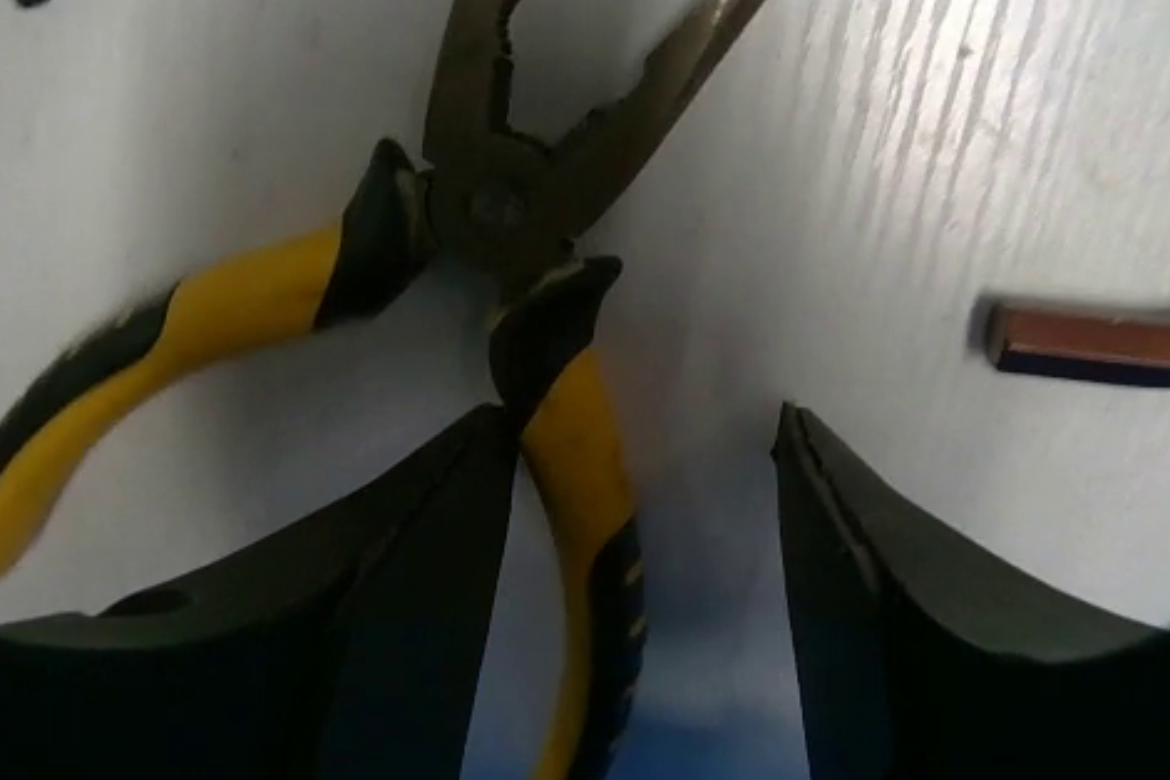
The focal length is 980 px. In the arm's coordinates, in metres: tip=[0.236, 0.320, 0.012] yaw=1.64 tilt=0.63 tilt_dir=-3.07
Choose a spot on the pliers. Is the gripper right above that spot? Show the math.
Pliers: at (470, 197)
Going straight down, the gripper lands at: (642, 430)
Error right in the picture ≈ -0.023 m
Error up in the picture ≈ 0.037 m
Picture right, in the arm's axes = (cos(yaw), sin(yaw)) = (cos(1.64), sin(1.64)) = (-0.069, 0.998)
Picture up, in the arm's axes = (-sin(yaw), cos(yaw)) = (-0.998, -0.069)
Move = error right * picture right + error up * picture up = -0.023 * (-0.069, 0.998) + 0.037 * (-0.998, -0.069) = (-0.035, -0.026) m
New position = tip + move = (0.236, 0.320) + (-0.035, -0.026) = (0.201, 0.294) m
Length of the move = sqrt((-0.035)^2 + (-0.026)^2) = 0.044 m
Lined up (within 0.02 m)? 0.044 >= 0.02, so no
